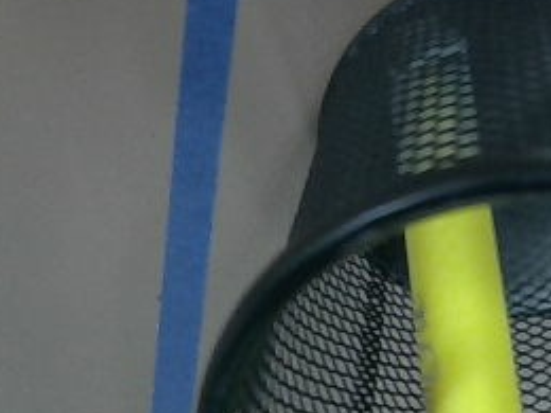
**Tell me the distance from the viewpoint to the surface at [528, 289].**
Estimated at 21 cm.

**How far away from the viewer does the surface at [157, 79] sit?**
Around 21 cm.

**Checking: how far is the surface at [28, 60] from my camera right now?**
About 21 cm.

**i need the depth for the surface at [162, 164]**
Maybe 22 cm.

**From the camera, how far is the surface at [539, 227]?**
20 cm from the camera.

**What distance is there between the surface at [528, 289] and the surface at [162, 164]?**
~8 cm

